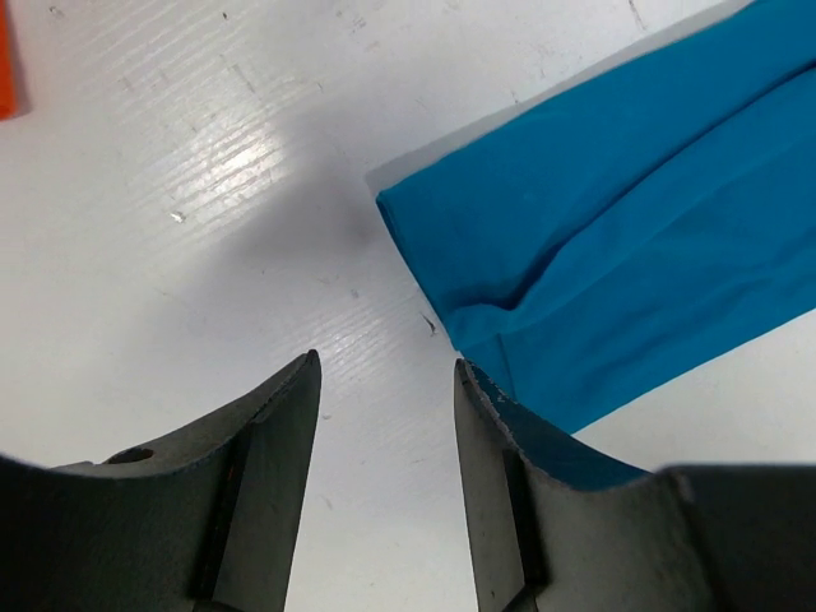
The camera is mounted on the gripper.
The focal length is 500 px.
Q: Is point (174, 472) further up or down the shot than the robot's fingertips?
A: Point (174, 472) is further down in the shot.
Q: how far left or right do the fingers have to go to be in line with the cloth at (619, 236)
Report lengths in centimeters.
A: 10 cm right, more or less.
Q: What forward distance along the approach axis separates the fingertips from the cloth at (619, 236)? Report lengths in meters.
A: Approximately 0.09 m.
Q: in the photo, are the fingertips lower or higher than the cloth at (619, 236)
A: In the photo, the fingertips appear lower than the cloth at (619, 236).
